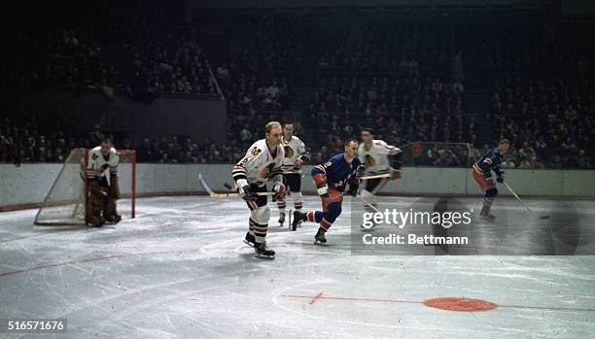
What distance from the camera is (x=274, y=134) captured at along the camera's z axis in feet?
25.9

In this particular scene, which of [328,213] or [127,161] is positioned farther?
[127,161]

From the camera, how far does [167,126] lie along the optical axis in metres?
21.8

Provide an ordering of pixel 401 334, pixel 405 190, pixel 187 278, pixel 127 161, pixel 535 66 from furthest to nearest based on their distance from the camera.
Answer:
1. pixel 535 66
2. pixel 405 190
3. pixel 127 161
4. pixel 187 278
5. pixel 401 334

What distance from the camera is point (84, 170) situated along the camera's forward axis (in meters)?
11.8

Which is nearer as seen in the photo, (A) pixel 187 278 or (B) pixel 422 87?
(A) pixel 187 278

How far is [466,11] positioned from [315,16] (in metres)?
6.64

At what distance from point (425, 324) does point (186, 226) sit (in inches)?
296

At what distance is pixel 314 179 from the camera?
9.39m

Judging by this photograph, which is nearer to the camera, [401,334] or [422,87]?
[401,334]

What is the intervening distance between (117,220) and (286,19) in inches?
738

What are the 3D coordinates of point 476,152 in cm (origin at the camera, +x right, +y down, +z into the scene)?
(589, -57, 2103)

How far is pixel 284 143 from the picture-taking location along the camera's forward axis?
37.9ft

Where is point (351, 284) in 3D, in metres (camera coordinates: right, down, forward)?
(0.57, 1.20, 6.71)

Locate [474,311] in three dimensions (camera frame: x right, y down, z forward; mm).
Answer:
(1522, 1218, 5492)

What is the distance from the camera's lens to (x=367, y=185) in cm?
1212

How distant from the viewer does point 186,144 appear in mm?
20797

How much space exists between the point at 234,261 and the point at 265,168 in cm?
124

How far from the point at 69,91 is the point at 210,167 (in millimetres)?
4941

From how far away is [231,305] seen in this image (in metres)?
5.70

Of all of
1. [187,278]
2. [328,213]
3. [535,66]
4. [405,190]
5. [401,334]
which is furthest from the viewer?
[535,66]

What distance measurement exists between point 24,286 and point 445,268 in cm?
469

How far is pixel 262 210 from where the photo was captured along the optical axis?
8195mm
